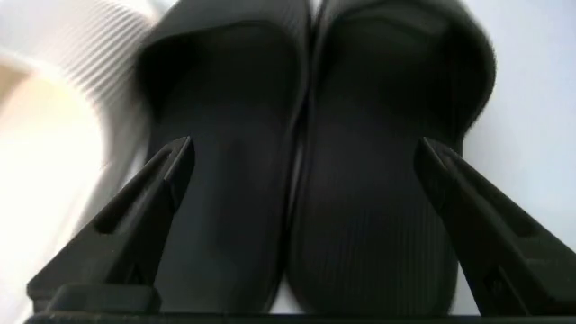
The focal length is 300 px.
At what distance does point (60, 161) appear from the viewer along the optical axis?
199 mm

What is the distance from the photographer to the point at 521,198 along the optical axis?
6.93 inches

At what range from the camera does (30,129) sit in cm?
20.4

